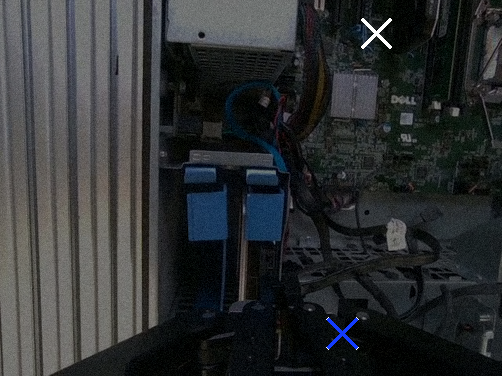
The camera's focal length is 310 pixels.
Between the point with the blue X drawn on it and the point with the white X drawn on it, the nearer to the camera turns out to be the point with the blue X drawn on it.
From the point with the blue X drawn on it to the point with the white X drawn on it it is 29 centimetres.
